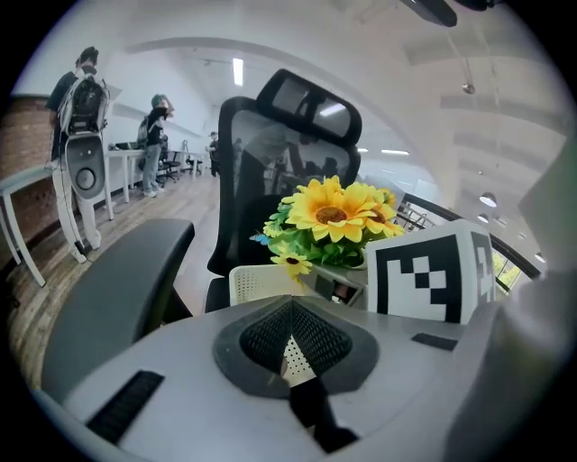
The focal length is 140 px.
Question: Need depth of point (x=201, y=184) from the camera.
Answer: In this image, the depth of point (x=201, y=184) is roughly 2959mm.

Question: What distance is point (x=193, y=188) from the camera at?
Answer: Along the camera's viewing axis, point (x=193, y=188) is 2591mm out.

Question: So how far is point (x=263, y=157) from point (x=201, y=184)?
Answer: The distance from point (x=263, y=157) to point (x=201, y=184) is 3497mm.

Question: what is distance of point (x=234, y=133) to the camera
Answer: Point (x=234, y=133) appears at a camera distance of 317mm.

